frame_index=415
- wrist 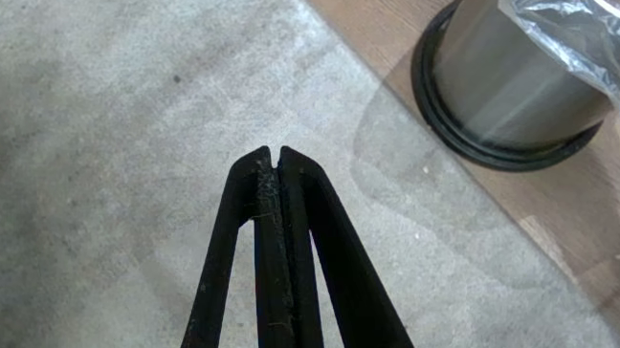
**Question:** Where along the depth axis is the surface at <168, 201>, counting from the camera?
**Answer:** 71.8 centimeters, roughly.

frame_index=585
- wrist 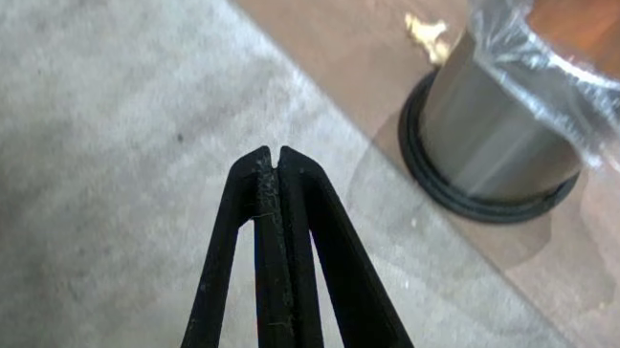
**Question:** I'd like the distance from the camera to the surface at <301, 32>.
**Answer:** It's 90.7 centimeters away.

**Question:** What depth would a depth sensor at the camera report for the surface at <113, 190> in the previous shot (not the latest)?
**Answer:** 71.4 centimeters from the camera.

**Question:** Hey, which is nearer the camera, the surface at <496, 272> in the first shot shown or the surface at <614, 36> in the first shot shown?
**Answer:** The surface at <614, 36> in the first shot shown is the nearer one.

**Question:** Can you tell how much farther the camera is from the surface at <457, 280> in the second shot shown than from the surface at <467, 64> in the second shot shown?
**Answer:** Around 10.3 centimeters deeper.

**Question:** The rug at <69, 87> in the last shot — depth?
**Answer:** Approximately 82.9 centimeters.

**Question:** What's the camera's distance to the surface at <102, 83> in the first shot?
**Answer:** The depth is 75.3 centimeters.

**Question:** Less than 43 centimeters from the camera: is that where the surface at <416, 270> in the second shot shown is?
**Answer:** No.

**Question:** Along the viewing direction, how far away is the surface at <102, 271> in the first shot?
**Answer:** Estimated at 68.5 centimeters.

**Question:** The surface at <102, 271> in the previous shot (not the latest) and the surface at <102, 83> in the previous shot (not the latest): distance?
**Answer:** approx 23.7 centimeters

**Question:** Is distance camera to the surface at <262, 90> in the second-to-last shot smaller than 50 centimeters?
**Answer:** No.

